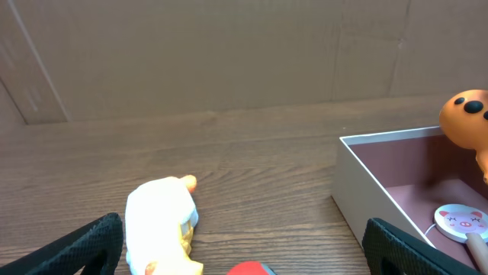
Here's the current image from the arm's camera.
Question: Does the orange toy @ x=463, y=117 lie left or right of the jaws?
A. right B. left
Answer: A. right

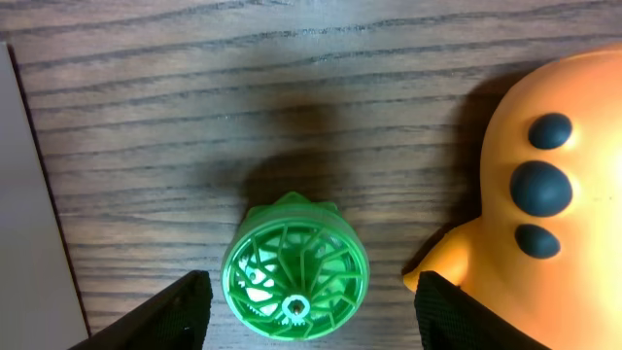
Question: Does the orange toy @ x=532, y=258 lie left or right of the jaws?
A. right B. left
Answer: A. right

